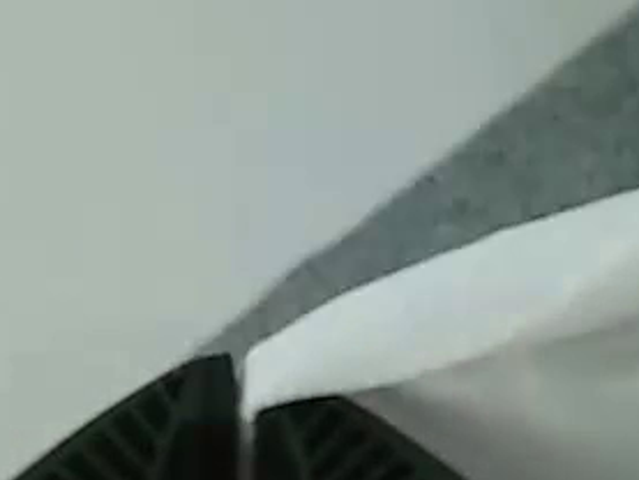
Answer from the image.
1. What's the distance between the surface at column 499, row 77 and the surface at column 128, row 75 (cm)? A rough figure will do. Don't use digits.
Nineteen centimetres.
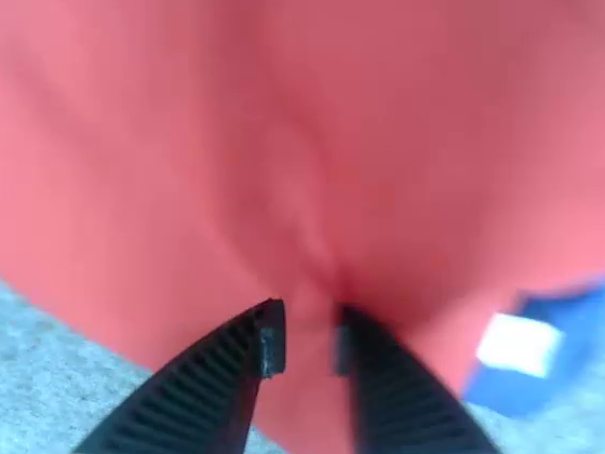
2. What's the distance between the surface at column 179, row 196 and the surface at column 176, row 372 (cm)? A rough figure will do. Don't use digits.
Seven centimetres.
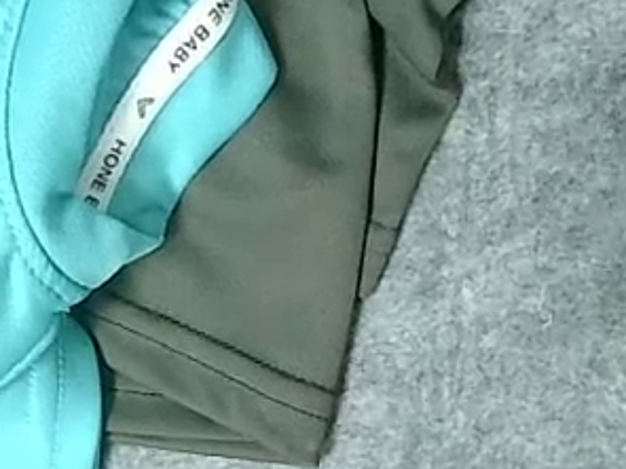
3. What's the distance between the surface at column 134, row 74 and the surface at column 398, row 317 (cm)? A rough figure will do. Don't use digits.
Eight centimetres.
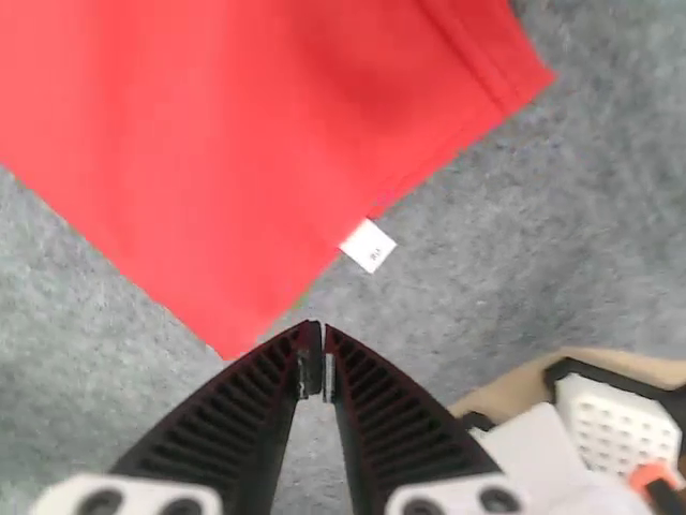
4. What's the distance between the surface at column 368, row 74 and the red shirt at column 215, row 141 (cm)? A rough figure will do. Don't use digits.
Six centimetres.
